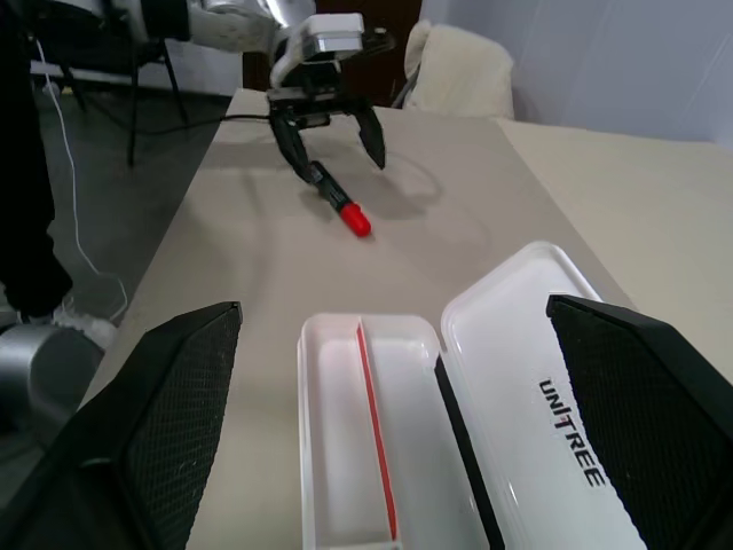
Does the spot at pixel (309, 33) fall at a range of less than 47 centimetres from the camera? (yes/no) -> yes
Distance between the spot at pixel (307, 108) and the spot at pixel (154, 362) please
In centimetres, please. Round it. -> 37
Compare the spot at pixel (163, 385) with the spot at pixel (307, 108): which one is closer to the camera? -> spot at pixel (163, 385)
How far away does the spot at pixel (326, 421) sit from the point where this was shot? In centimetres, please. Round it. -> 26
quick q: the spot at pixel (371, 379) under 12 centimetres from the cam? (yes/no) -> no
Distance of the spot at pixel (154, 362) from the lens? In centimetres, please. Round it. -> 7
